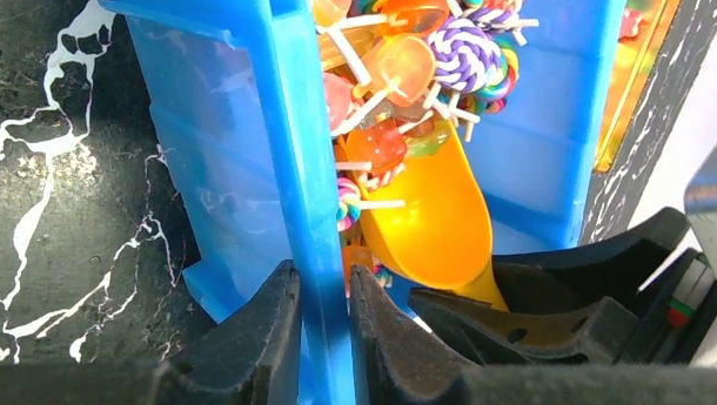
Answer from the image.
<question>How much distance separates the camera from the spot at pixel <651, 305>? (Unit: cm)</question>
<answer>About 17 centimetres</answer>
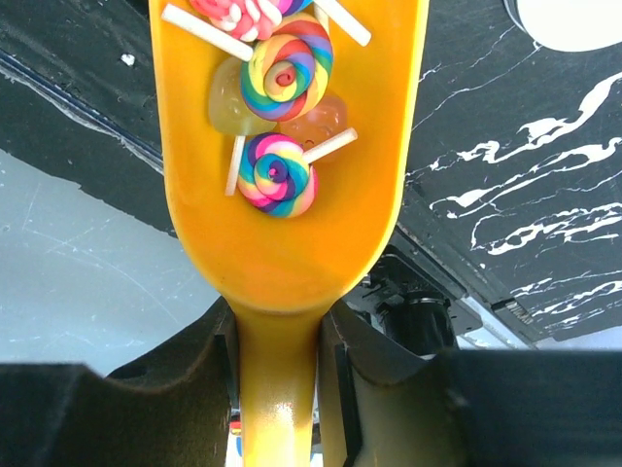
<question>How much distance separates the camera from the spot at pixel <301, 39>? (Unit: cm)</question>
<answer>About 10 centimetres</answer>
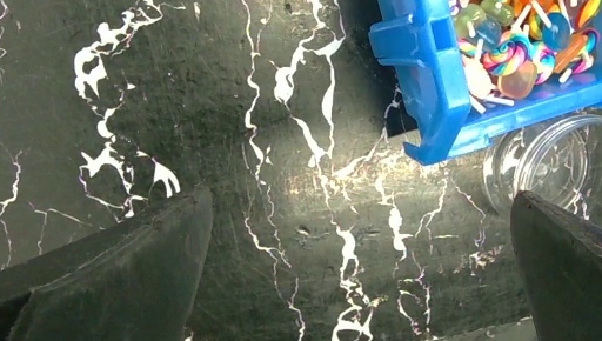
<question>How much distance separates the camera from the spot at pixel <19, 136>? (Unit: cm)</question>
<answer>About 30 centimetres</answer>
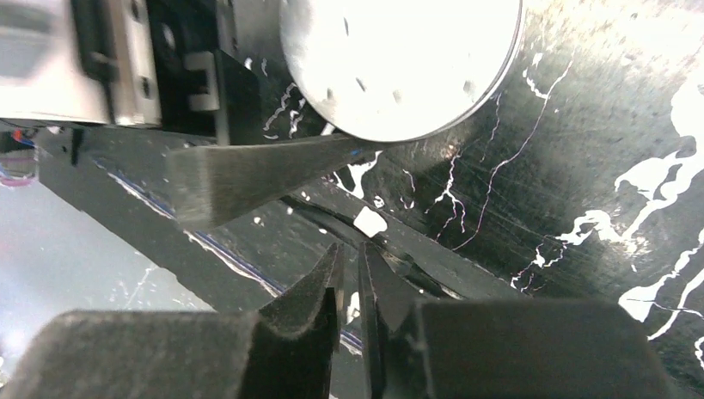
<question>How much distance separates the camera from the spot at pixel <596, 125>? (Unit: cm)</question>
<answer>About 16 centimetres</answer>
